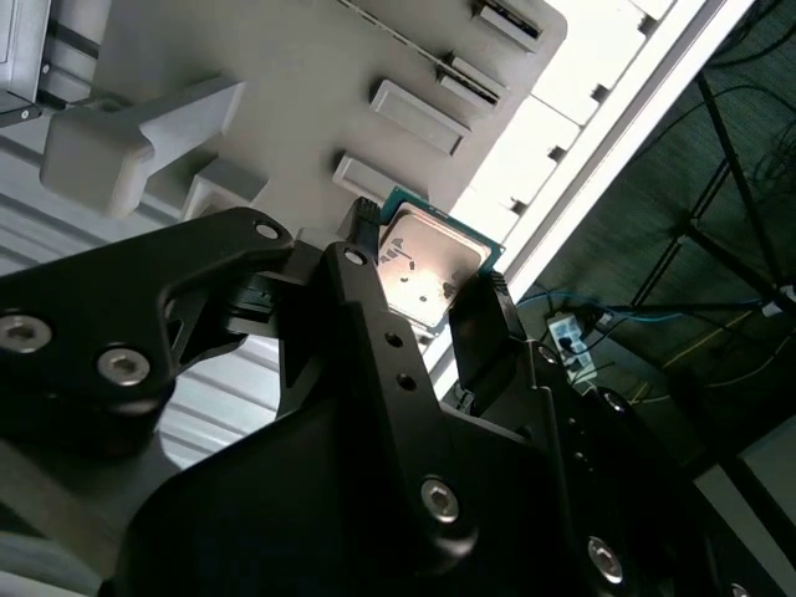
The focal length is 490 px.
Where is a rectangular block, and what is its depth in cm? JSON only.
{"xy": [393, 102], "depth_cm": 27.1}
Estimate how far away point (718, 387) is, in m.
1.453
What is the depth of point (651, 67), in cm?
27.6
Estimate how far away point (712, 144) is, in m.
1.116
